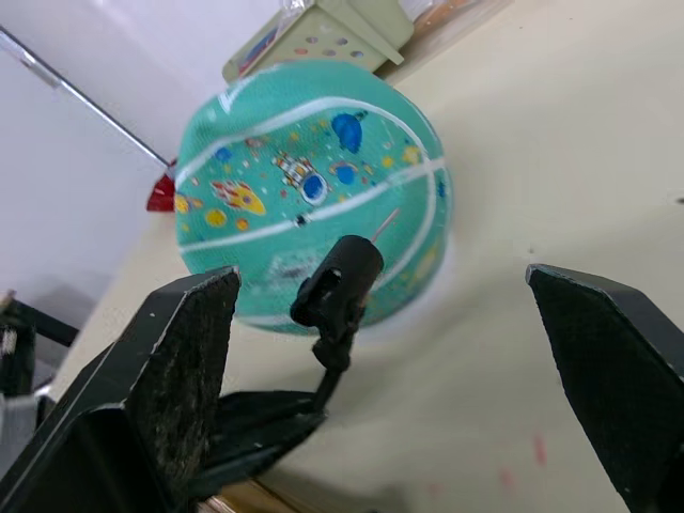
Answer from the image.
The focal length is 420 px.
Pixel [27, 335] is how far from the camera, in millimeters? 178 mm.
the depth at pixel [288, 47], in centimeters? 48.0 cm.
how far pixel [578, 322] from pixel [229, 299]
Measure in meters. 0.074 m.
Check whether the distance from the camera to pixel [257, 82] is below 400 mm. Yes.
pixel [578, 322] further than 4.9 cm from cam Yes.
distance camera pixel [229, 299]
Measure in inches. 3.8 in.
